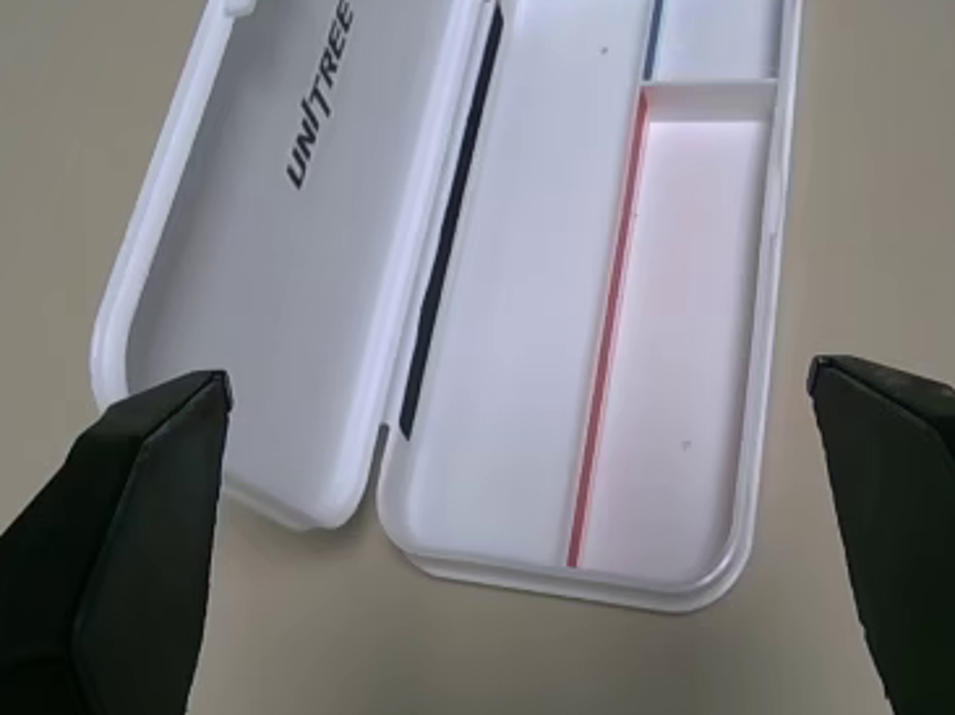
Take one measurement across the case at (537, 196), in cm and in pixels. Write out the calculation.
Actual size ≈ 14.4 cm
Endpoints: (184, 73), (776, 280)
Apparent size = √((776 − 184)² + (280 − 73)²) = 627 px
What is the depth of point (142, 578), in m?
0.093
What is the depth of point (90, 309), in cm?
31.1
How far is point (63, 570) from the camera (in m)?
0.083
